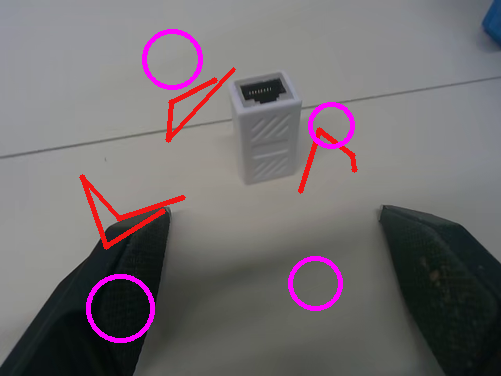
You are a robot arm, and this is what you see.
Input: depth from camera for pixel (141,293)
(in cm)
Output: 7 cm.
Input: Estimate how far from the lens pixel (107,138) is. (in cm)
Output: Roughly 14 cm.
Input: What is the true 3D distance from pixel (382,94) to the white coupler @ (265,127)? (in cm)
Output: Close to 8 cm.
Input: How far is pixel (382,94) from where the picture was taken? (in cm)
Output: About 15 cm.
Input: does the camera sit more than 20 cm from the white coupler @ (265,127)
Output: No.
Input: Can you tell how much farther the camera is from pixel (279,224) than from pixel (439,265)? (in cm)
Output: Roughly 4 cm.
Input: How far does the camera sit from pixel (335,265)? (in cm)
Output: About 10 cm from the camera.
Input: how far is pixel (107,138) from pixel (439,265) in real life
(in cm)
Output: Around 13 cm.
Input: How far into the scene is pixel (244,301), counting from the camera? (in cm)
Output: Maybe 9 cm.
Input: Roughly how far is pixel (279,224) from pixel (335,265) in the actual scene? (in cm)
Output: Roughly 2 cm in a straight line.
